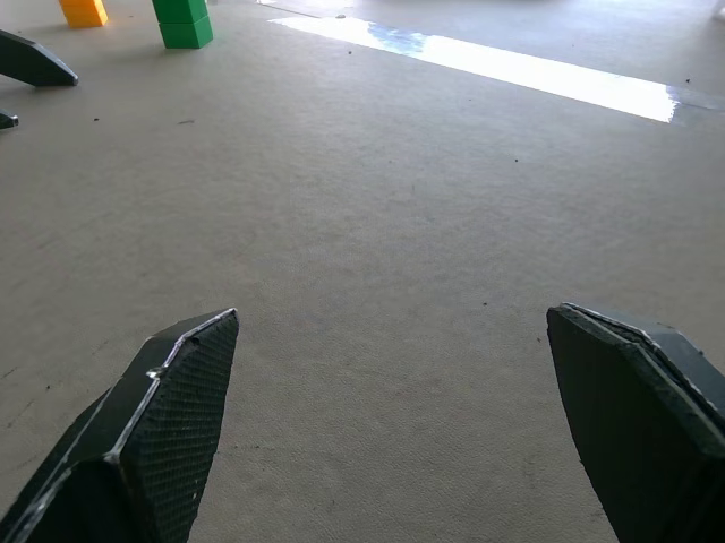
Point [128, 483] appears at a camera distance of 6 cm.
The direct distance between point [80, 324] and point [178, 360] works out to 11 cm.
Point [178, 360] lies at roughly 7 cm from the camera.
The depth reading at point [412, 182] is 21 cm.
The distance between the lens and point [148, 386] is 7 cm.
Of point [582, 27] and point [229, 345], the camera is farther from point [582, 27].
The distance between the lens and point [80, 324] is 16 cm.
